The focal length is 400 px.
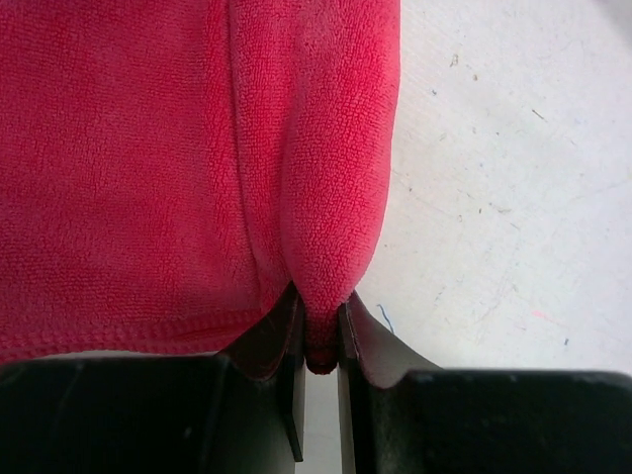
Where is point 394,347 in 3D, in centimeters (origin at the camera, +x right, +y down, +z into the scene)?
(1.7, 2.4, 8.6)

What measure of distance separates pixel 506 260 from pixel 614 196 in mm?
99

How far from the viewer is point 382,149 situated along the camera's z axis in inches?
5.32

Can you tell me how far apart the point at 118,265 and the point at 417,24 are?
16.8cm

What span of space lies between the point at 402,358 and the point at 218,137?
0.108 meters

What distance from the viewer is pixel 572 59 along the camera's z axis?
0.740 feet

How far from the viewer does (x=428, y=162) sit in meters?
0.196

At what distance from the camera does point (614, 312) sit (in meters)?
0.262

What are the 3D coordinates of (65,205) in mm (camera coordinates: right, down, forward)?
(-89, -11, 143)

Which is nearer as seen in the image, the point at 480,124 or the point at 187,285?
the point at 187,285

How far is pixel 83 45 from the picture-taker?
139 mm

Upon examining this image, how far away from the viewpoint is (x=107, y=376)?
0.109ft

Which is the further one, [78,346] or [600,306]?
[600,306]

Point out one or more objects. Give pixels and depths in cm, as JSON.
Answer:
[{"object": "pink-red towel", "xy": [136, 147], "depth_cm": 14.7}]

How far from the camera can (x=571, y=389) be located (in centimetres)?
3.2

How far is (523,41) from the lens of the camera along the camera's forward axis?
0.692 ft

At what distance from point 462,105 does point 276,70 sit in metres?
0.105

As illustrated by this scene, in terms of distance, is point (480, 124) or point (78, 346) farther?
point (480, 124)
